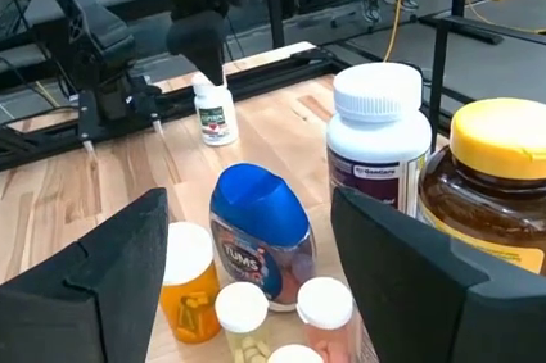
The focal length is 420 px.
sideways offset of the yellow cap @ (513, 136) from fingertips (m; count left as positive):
-0.109
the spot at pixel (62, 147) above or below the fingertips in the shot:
above
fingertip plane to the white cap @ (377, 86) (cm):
14.0
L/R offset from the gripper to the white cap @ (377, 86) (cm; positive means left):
-8.2
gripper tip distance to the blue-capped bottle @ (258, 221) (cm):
12.7
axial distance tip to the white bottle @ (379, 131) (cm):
13.2
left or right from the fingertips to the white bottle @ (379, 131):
right
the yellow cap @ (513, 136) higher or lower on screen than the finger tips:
higher
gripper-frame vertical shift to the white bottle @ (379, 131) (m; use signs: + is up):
-0.028
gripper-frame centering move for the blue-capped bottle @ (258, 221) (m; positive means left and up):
(-0.012, -0.071)
